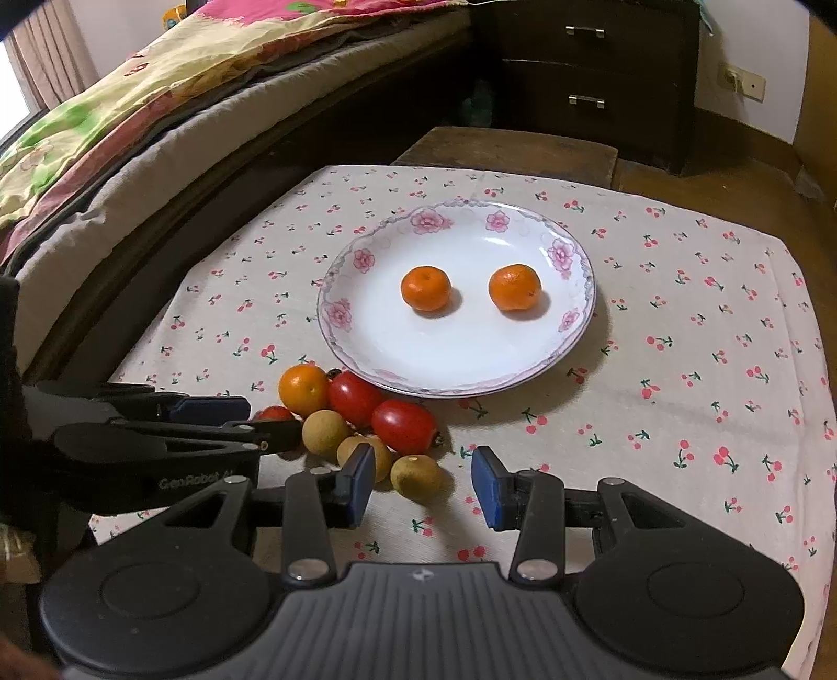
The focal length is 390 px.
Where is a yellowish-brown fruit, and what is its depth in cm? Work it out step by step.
Pixel: (417, 478)
Edge pixels: (401, 457), (431, 497)
Size in the image = sqrt((431 - 401)^2 + (497 - 457)^2) = 50 px
Real size: about 2.6 cm
Distance = focal length * real size / size in the image = 390 * 2.6 / 50 = 20.3 cm
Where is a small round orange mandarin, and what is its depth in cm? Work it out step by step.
Pixel: (425, 286)
Edge pixels: (400, 288), (451, 288)
Size in the image = 451 - 400 = 51 px
Real size: about 3.5 cm
Distance = focal length * real size / size in the image = 390 * 3.5 / 51 = 26.8 cm
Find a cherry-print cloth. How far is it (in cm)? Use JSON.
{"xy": [693, 388], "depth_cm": 20.4}
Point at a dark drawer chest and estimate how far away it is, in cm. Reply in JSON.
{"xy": [608, 71], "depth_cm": 66.4}
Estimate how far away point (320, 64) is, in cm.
41.7
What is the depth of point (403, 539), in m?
0.192
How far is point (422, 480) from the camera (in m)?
0.191
